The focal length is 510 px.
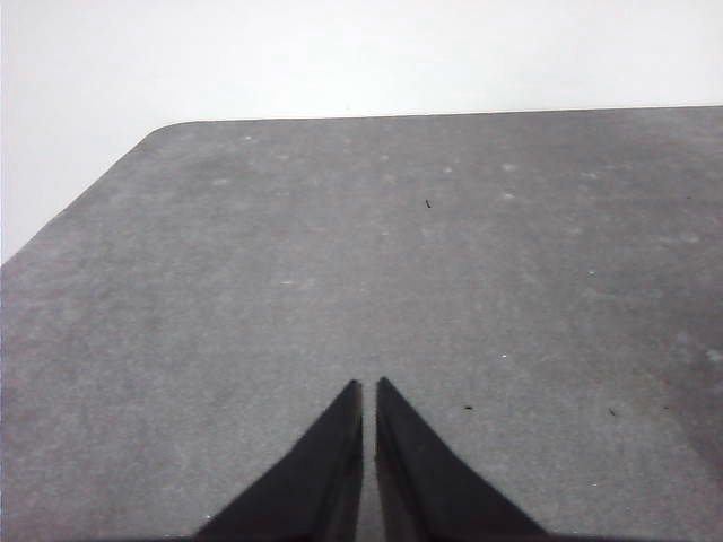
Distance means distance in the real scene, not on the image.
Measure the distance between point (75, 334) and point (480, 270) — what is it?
27.9cm

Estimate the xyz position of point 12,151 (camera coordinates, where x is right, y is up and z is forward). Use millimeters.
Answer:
(-492, 165, 708)

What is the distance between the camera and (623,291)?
35.4cm

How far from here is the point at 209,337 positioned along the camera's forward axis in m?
0.325

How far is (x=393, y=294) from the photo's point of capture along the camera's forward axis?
0.359 metres

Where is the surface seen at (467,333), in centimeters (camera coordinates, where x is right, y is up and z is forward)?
(6.1, -3.9, 32.1)

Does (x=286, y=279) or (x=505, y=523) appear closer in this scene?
(x=505, y=523)

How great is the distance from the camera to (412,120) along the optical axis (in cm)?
69.6

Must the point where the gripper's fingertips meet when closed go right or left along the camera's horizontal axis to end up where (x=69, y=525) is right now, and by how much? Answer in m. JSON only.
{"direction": "left", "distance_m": 0.130}

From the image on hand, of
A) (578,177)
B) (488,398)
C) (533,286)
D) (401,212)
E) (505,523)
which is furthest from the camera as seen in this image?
(578,177)

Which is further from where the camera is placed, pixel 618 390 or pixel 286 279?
pixel 286 279

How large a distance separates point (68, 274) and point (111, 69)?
39.1 cm

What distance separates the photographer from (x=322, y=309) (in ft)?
1.133

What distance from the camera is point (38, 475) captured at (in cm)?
24.3

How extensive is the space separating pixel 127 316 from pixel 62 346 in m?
0.041

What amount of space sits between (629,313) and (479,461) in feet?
0.528

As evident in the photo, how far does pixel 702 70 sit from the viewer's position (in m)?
0.687

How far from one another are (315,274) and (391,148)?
27.6cm

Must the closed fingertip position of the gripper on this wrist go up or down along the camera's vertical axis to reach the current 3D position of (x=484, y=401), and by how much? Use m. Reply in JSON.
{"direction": "down", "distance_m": 0.040}

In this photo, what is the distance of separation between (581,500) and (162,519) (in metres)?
0.182

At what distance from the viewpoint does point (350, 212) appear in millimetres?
467

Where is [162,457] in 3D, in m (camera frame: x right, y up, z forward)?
(-0.100, -0.090, 0.249)

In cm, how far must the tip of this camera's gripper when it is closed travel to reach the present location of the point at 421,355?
18.6

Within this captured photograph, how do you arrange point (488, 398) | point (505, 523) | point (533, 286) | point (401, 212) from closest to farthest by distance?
point (505, 523)
point (488, 398)
point (533, 286)
point (401, 212)

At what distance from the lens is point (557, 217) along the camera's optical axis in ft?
1.475

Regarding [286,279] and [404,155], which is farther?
[404,155]

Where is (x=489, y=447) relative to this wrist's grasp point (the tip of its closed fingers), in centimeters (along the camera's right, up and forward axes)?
(5.7, -5.6, 12.6)
